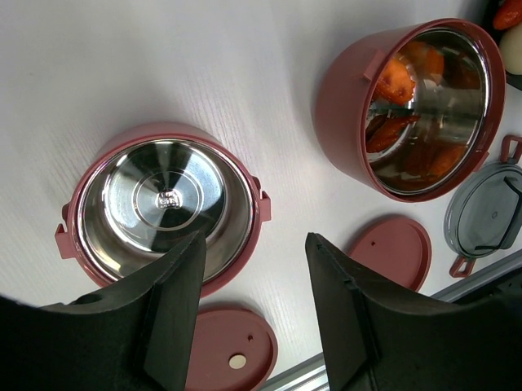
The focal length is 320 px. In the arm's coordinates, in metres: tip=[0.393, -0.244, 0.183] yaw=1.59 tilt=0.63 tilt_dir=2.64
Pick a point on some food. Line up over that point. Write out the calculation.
Food: at (387, 134)
Spot straight below the gripper: (199, 164)
Gap right in the image ≈ 0.193 m
Gap up in the image ≈ 0.023 m
Image right, in the arm's axes = (cos(yaw), sin(yaw)) = (cos(1.59), sin(1.59)) = (-0.019, 1.000)
Image up, in the arm's axes = (-sin(yaw), cos(yaw)) = (-1.000, -0.019)
Move = gap right * image right + gap up * image up = 0.193 * (-0.019, 1.000) + 0.023 * (-1.000, -0.019) = (-0.027, 0.193) m
Goal = tip + move = (0.393, -0.244) + (-0.027, 0.193) = (0.366, -0.051) m
Length of the move = sqrt((-0.027)^2 + 0.193^2) = 0.195 m
Already lined up (within 0.02 m)? 0.195 >= 0.02, so no
